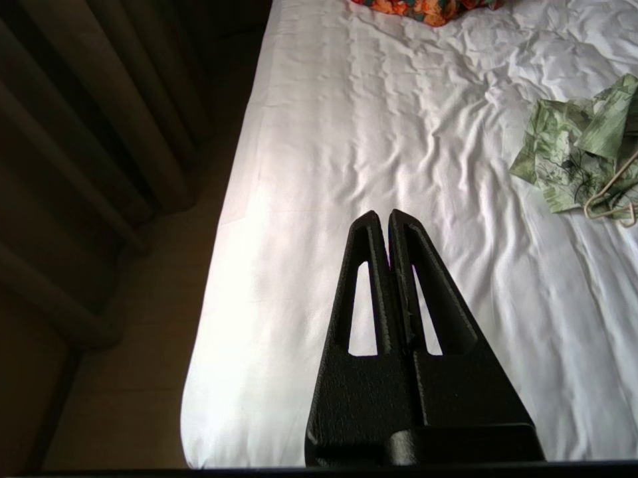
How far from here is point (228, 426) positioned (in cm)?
49.3

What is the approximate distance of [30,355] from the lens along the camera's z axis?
1100 millimetres

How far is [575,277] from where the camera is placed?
1.789 feet

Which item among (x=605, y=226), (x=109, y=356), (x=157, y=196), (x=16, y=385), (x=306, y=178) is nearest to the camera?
(x=605, y=226)

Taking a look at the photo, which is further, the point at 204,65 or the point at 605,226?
the point at 204,65

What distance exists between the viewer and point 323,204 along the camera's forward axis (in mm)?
695

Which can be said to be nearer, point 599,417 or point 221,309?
point 599,417

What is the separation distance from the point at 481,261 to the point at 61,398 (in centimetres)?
116.9

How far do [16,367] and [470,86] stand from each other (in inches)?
47.60

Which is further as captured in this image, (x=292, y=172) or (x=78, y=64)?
(x=78, y=64)

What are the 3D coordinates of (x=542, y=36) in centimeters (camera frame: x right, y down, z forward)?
(47.1, -42.8, 86.9)

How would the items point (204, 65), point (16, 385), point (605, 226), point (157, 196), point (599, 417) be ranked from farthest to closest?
point (204, 65) → point (157, 196) → point (16, 385) → point (605, 226) → point (599, 417)

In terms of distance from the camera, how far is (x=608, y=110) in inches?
23.00

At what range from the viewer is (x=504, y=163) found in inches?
27.03

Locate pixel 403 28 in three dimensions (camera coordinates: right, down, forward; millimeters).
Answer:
(192, -481, 966)

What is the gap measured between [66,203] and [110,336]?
39.5 centimetres

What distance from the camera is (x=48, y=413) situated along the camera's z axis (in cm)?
113.1

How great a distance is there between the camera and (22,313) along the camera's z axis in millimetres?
1077

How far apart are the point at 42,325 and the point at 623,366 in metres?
1.260

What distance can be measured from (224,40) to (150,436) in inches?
67.33

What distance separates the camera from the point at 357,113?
81.8 centimetres

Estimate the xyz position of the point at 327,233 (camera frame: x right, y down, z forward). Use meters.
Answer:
(0.013, -0.009, 0.657)

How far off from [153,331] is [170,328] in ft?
0.166
